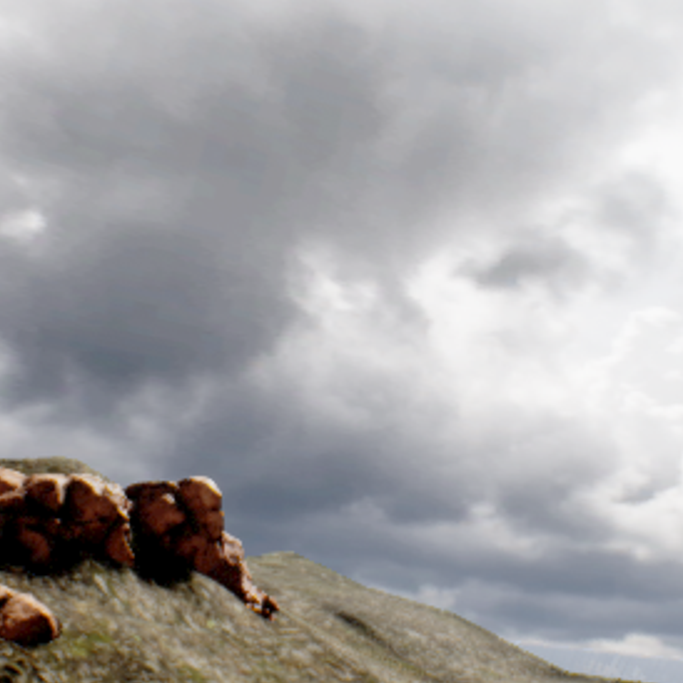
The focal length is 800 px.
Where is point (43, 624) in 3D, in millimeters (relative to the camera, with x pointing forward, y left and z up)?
(47728, 16073, -15376)

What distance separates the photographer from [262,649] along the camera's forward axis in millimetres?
60046

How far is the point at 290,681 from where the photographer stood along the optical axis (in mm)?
56729

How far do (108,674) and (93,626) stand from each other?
4.38 metres

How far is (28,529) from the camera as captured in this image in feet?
185

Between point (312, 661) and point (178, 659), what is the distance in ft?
42.2

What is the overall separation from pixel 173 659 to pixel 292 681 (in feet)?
31.2

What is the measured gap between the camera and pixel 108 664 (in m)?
48.3

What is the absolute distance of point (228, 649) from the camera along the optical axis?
190 ft

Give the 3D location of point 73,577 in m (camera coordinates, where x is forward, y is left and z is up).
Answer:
(55.20, 16.85, -14.91)

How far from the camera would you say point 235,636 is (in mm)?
60300

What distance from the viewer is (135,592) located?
57759 millimetres

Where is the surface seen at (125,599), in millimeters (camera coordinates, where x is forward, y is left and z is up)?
(56440, 13817, -16785)

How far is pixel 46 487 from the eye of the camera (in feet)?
192

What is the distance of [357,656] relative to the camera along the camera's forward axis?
224 feet
